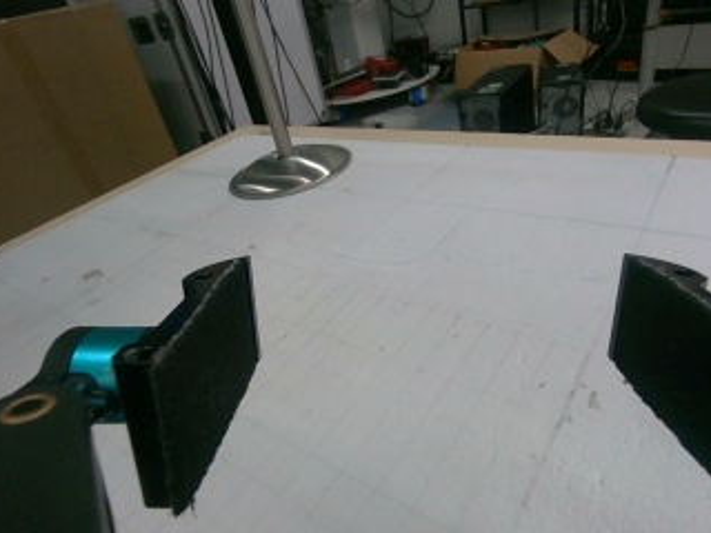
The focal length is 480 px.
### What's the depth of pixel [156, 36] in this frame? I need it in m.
2.32 m

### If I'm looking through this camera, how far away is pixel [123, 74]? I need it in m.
1.99 m

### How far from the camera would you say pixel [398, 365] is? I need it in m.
0.28 m

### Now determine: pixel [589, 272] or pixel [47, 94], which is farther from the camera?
pixel [47, 94]

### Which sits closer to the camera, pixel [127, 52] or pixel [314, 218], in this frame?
pixel [314, 218]

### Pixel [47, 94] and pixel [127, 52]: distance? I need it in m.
0.39 m

